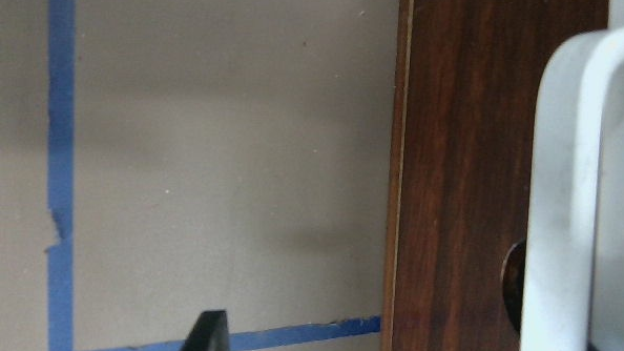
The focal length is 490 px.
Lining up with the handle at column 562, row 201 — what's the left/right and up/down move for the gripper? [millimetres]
41 mm to the right and 48 mm up
